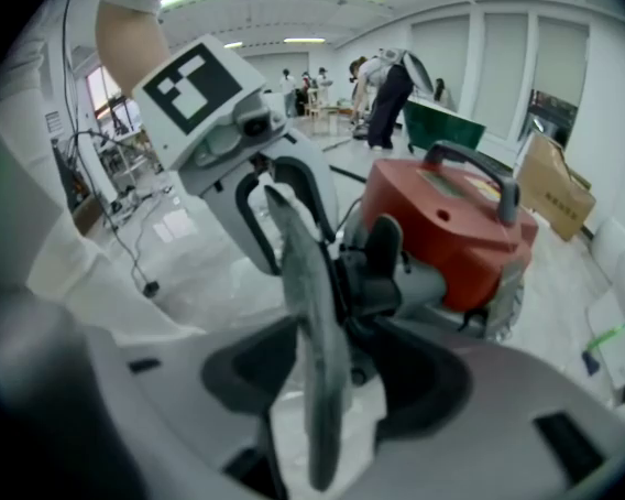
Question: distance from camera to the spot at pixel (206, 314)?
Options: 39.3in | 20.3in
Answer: 20.3in

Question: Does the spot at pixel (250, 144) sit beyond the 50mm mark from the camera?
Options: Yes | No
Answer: Yes

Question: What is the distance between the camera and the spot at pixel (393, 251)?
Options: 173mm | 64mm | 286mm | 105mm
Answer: 105mm

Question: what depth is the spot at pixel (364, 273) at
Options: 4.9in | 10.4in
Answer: 4.9in

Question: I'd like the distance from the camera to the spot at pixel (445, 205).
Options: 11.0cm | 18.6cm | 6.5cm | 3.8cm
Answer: 11.0cm

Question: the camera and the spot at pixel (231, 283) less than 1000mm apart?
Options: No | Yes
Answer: Yes

